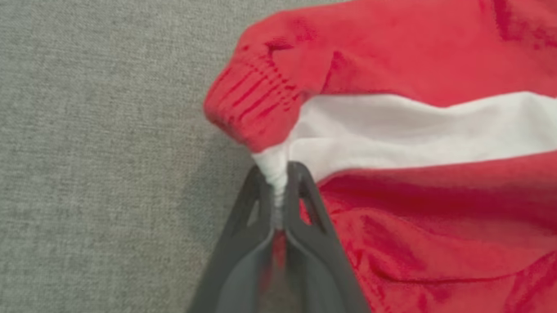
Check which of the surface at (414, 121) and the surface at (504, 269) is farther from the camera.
The surface at (504, 269) sits farther back.
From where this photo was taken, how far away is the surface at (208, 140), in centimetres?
Somewhere near 14.8 cm.
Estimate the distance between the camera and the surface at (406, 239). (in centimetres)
It's roughly 13.0 cm from the lens.
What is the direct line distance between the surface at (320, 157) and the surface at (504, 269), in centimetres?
8.3 cm or so.
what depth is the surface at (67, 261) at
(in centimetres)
Somewhere near 11.7 cm.
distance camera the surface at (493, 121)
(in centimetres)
Looks like 12.3 cm.
